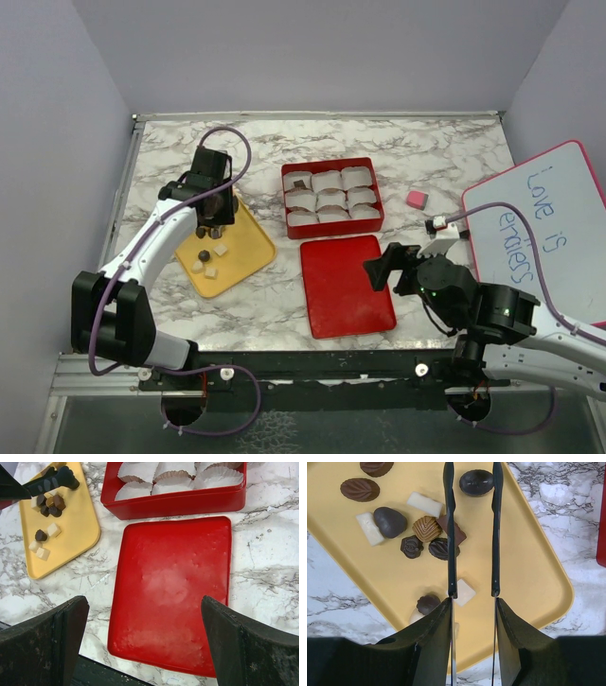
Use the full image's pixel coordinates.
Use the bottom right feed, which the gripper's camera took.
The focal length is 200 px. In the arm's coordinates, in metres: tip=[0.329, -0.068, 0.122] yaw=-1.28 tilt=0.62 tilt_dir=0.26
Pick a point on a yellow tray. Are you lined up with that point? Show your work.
Yellow tray: at (527, 569)
Going straight down, the gripper lands at: (475, 570)
Offset right in the picture ≈ 0.065 m
Offset up in the picture ≈ 0.001 m
Picture right, in the arm's axes = (cos(yaw), sin(yaw)) = (cos(-1.28), sin(-1.28)) = (0.287, -0.958)
Picture up, in the arm's axes = (-sin(yaw), cos(yaw)) = (0.958, 0.287)
Move = offset right * picture right + offset up * picture up = 0.065 * (0.287, -0.958) + 0.001 * (0.958, 0.287) = (0.020, -0.062) m
Target = tip + move = (0.329, -0.068) + (0.020, -0.062) = (0.349, -0.130) m
Length of the move = sqrt(0.020^2 + (-0.062)^2) = 0.065 m
Lined up (within 0.02 m)? 0.065 >= 0.02, so no
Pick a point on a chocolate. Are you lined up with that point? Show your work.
Chocolate: at (424, 529)
Going straight down, the gripper lands at: (475, 570)
Offset right in the picture ≈ -0.054 m
Offset up in the picture ≈ 0.050 m
Picture right, in the arm's axes = (cos(yaw), sin(yaw)) = (cos(-1.28), sin(-1.28)) = (0.287, -0.958)
Picture up, in the arm's axes = (-sin(yaw), cos(yaw)) = (0.958, 0.287)
Move = offset right * picture right + offset up * picture up = -0.054 * (0.287, -0.958) + 0.050 * (0.958, 0.287) = (0.032, 0.066) m
Target = tip + move = (0.329, -0.068) + (0.032, 0.066) = (0.361, -0.002) m
Length of the move = sqrt(0.032^2 + 0.066^2) = 0.073 m
Lined up (within 0.02 m)? 0.073 >= 0.02, so no
